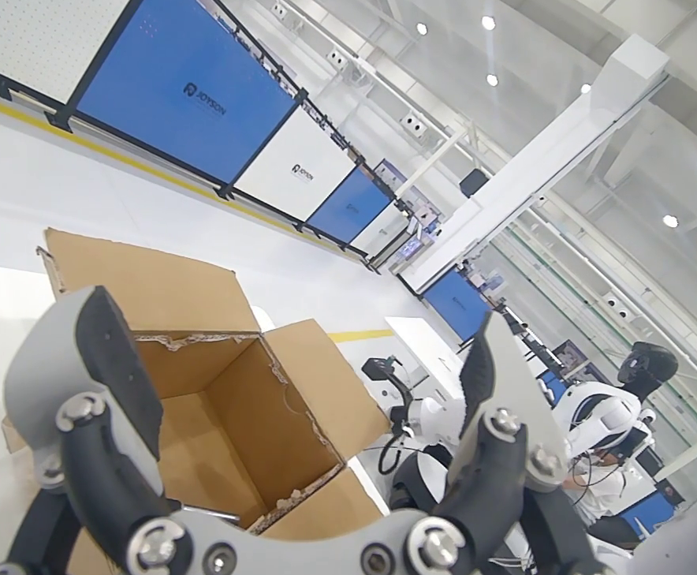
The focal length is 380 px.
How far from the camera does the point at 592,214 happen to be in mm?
6467

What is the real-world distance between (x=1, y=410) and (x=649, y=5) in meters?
6.031

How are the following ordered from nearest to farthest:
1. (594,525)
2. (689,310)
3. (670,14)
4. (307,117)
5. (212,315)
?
(212,315) → (594,525) → (307,117) → (670,14) → (689,310)

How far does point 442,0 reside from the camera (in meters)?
5.374

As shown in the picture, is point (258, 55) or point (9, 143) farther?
point (258, 55)

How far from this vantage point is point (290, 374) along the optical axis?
1.769 ft

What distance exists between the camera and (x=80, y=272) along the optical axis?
357 mm

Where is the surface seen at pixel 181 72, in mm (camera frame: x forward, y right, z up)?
(2272, -1054, 1373)

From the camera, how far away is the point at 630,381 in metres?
1.778

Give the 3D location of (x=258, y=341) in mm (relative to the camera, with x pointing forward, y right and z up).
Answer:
(565, -137, -84)

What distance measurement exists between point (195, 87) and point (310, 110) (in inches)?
44.09

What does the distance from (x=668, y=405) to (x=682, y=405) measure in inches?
7.62

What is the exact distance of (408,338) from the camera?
1.850m

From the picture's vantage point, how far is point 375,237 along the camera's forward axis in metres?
5.946

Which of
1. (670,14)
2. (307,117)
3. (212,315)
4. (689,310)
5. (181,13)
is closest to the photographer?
(212,315)

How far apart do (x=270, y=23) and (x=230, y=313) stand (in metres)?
6.872

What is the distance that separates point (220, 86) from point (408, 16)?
190.47 inches

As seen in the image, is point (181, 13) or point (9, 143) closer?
point (9, 143)

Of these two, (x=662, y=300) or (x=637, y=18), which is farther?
(x=662, y=300)

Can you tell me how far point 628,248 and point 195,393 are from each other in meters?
7.391

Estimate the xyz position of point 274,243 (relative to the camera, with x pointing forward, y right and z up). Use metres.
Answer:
(3.565, -0.697, 0.424)

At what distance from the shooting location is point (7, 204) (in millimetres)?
1314

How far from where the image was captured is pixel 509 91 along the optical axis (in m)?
5.974
